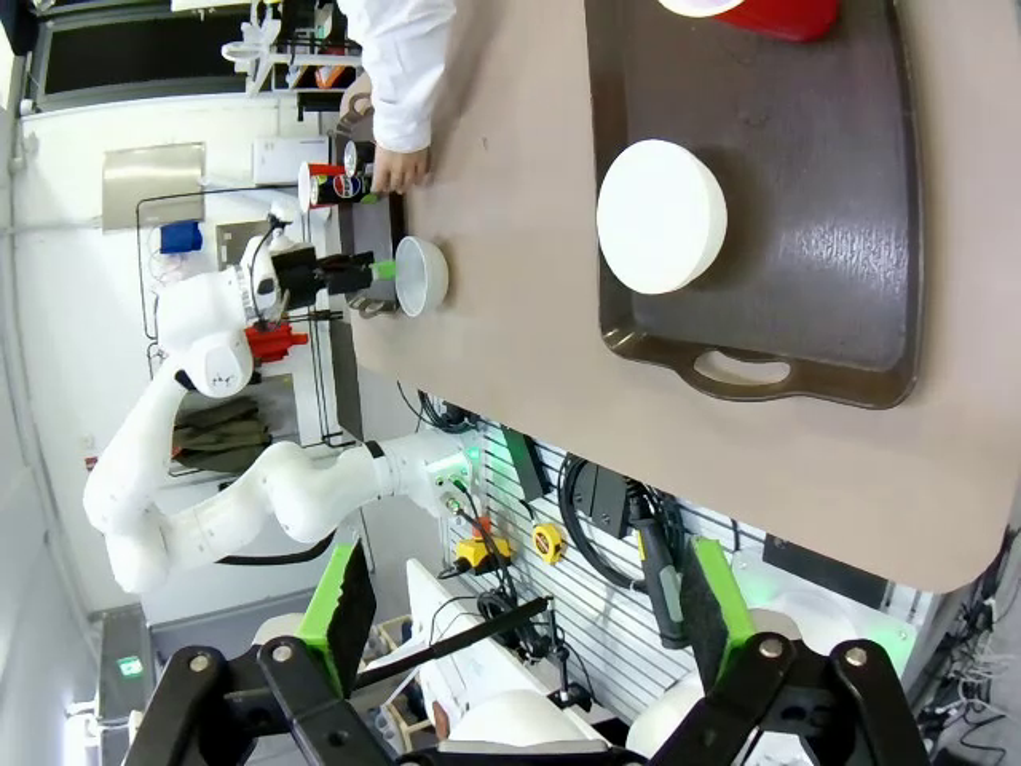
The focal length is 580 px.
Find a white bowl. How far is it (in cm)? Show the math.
Position in the image: (423, 278)
Endpoints: (419, 237), (423, 312)
Apparent size = sqrt((423 - 419)^2 + (312 - 237)^2) = 75 px
Actual size ≈ 10.2 cm
Distance = focal length * actual size / apparent size = 580 * 10.2 / 75 = 78.9 cm
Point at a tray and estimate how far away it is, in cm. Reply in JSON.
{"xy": [803, 128], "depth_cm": 32.9}
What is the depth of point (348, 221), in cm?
110.2
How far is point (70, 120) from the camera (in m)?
2.888
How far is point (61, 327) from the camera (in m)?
3.225
